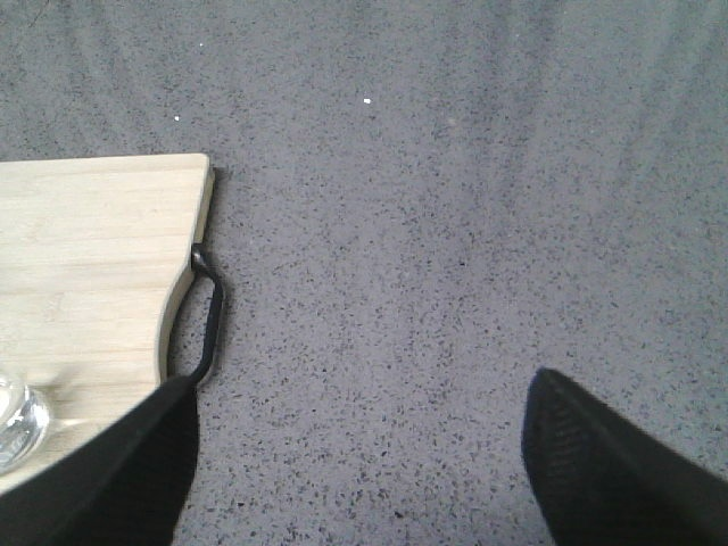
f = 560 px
> At what distance from the camera does point (595,481) appear in centimetres? No need to be exact.
9 cm
> If I'm looking through this camera, how far away is point (336,350) in centimetres? No need to be exact.
31 cm
> Compare the depth of point (289,48) and point (567,296); which is closer to the camera?
point (567,296)
> What's the distance to point (44,257) from the camera position in centimetres? No need to be exact.
34 cm
